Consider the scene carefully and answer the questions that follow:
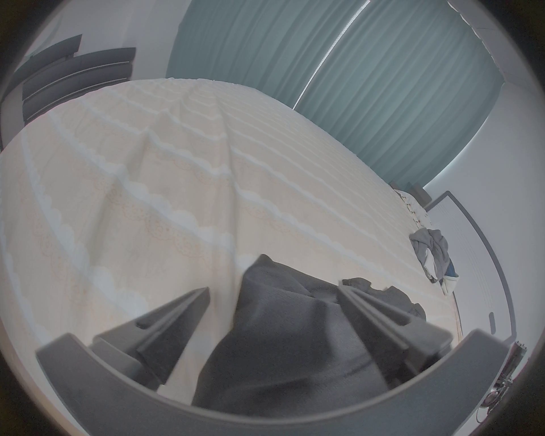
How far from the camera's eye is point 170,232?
10.3 centimetres

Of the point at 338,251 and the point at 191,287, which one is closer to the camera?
the point at 191,287

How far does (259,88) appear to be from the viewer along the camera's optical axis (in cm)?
111.3

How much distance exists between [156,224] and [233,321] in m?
0.094

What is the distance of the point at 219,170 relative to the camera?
166mm

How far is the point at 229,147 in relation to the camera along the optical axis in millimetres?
203

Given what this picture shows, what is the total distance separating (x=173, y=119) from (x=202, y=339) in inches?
11.53

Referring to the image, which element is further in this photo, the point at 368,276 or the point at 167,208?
the point at 368,276

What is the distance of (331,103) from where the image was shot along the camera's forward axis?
1.061m

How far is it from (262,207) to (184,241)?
9.2 centimetres

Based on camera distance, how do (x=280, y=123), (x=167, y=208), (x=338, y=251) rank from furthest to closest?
(x=280, y=123) → (x=338, y=251) → (x=167, y=208)

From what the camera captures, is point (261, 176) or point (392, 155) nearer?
point (261, 176)

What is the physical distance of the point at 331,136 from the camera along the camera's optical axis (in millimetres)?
955

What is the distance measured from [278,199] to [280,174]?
6.1 centimetres

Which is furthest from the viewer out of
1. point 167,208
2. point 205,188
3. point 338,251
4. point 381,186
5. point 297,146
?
point 381,186

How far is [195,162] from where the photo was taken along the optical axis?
156 millimetres

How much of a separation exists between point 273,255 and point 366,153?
163.8 cm

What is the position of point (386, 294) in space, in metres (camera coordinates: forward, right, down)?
(0.165, 0.165, 0.110)

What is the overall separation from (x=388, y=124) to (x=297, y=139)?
1.329m

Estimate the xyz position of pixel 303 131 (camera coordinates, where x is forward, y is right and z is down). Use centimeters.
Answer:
(55.3, 13.1, -36.0)

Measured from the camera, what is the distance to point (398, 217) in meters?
0.560

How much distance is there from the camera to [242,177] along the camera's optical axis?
0.183 metres

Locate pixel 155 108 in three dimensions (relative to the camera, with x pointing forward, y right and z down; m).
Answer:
(0.182, -0.210, -0.198)
